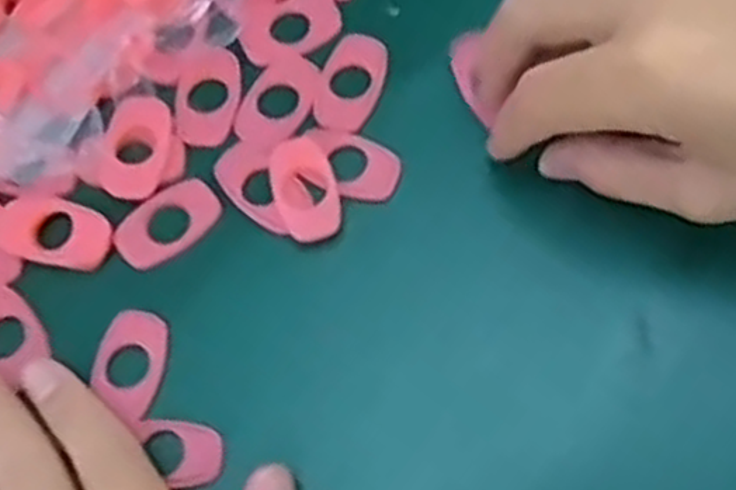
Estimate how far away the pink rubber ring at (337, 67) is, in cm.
31.2
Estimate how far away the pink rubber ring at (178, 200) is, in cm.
30.0
